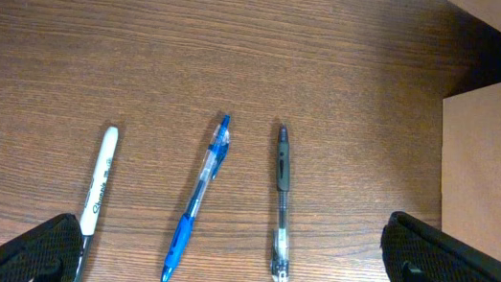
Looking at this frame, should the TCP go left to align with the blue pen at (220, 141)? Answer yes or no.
yes

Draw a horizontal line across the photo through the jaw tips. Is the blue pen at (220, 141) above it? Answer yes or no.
yes

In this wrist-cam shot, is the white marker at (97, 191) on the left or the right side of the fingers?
left

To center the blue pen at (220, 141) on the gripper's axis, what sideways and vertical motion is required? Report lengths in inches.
left: 0.5 in, then down: 2.3 in

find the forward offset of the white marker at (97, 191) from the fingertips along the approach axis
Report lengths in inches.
4.9 in

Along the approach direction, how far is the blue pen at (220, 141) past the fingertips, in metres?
0.156 m

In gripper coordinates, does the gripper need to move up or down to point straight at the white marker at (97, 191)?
down

